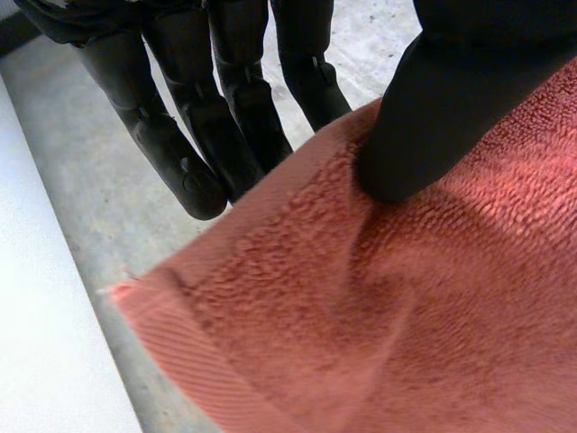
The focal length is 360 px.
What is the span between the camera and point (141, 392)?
0.54 metres

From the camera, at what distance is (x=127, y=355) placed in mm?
560

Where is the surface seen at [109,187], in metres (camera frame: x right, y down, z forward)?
(-0.342, -0.062, 0.670)

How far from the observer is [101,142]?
2.315 feet

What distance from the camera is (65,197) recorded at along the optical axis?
0.68m

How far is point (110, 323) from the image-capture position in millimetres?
583

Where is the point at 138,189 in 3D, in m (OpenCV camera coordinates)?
(-0.280, -0.055, 0.654)

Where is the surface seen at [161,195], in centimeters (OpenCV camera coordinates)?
(-23.1, -4.4, 63.9)

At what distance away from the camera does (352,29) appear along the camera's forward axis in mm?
636

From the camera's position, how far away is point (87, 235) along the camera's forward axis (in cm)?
64.5

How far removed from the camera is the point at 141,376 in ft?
1.79

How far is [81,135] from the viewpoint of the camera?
723 mm

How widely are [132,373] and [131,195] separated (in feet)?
1.01
